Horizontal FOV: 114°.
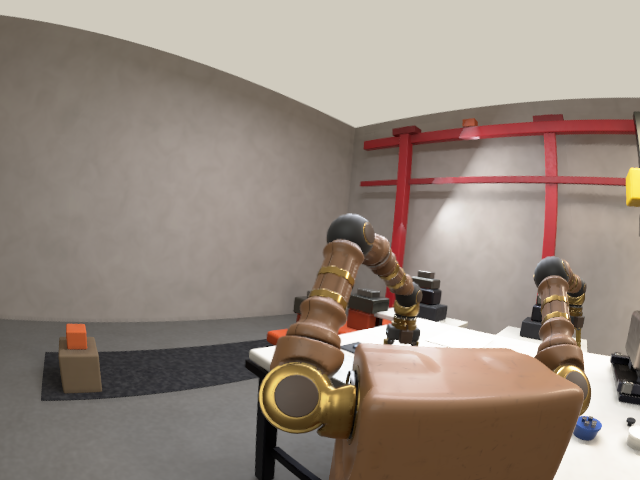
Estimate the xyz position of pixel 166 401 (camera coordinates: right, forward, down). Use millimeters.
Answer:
(-1247, 2173, 1312)

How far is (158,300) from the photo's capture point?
13.739 ft

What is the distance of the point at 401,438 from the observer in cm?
29.7

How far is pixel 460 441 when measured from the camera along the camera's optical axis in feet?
0.968

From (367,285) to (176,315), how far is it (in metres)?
3.607

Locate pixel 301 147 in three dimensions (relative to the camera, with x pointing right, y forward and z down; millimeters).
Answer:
(-345, 5806, -1724)

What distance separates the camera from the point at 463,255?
4851mm

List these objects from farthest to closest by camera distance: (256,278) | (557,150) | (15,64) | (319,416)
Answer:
(256,278) > (557,150) > (15,64) > (319,416)

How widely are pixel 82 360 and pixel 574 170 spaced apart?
20.047ft

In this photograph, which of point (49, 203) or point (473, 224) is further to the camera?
point (473, 224)

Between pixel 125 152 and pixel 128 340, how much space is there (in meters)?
2.460

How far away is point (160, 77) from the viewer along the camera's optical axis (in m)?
3.872

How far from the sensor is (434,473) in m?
0.295

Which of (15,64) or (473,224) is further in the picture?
(473,224)

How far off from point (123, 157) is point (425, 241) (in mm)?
4947

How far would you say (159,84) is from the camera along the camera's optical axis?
3.882 meters

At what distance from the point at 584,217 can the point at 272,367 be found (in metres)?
4.870

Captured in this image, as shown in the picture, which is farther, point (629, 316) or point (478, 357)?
point (629, 316)

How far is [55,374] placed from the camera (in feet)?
6.459

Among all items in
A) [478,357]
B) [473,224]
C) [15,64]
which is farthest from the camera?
[473,224]

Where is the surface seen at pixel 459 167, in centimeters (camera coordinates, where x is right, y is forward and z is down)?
(236.1, 498.6, -122.7)

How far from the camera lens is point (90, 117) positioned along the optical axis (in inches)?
129.00

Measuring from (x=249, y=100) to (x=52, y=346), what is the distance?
4603 mm
